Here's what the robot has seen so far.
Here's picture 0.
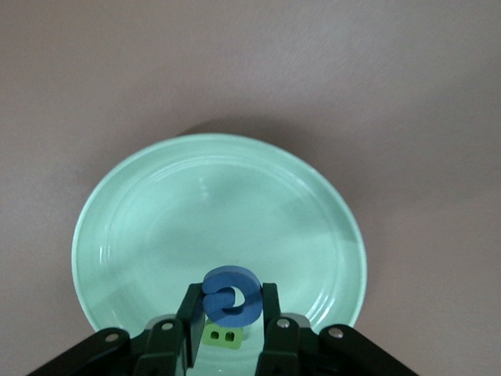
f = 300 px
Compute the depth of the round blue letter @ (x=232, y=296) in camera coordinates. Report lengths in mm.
It's about 149mm away.
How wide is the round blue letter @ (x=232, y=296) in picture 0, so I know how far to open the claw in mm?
I'd say 29mm.
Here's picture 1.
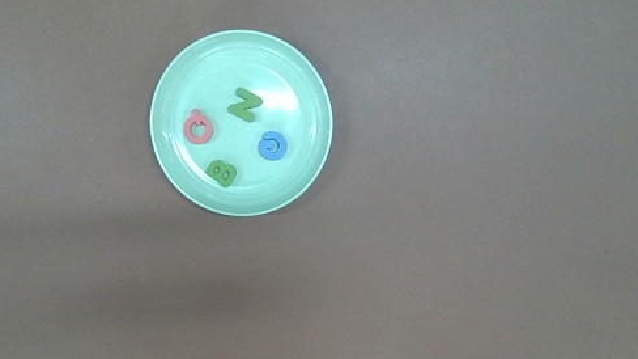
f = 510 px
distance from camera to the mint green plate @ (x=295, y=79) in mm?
It's roughly 555mm from the lens.
